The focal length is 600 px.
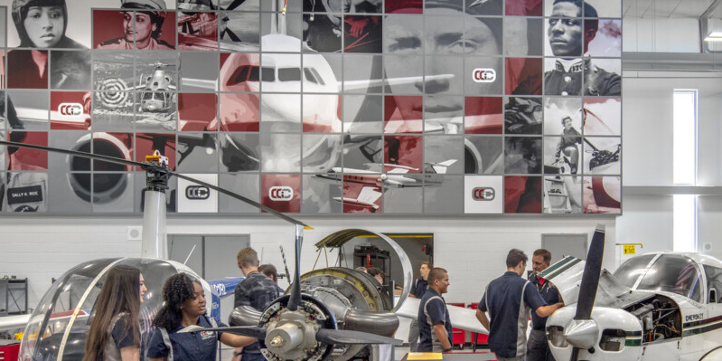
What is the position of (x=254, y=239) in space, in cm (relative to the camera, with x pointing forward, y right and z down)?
(1453, -230, 139)

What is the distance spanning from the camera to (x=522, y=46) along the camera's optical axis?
1381 centimetres

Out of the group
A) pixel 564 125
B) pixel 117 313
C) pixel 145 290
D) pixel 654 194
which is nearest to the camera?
pixel 117 313

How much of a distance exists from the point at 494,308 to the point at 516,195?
7.85 meters

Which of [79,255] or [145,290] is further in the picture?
[79,255]

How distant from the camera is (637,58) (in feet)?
57.6

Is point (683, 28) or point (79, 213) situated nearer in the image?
point (79, 213)

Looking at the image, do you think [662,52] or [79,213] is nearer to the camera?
[79,213]

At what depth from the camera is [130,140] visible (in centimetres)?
1497

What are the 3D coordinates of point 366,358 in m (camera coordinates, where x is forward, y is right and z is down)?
(4.99, 0.07, 1.49)

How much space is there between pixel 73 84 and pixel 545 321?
12.9 m

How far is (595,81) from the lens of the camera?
43.9 ft

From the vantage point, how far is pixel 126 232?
14737 millimetres

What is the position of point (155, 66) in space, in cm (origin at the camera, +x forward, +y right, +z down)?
(1510, -438, -249)

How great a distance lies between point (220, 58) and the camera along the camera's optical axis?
14923 millimetres

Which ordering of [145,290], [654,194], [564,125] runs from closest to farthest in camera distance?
[145,290], [564,125], [654,194]

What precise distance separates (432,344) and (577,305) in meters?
1.67

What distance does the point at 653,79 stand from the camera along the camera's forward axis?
18.5 metres

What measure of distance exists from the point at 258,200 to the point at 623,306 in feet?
32.4

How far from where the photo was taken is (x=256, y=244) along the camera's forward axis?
14494mm

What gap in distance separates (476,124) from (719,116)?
10036 mm

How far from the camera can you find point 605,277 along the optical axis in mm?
6230

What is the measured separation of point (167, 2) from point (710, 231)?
54.0 ft
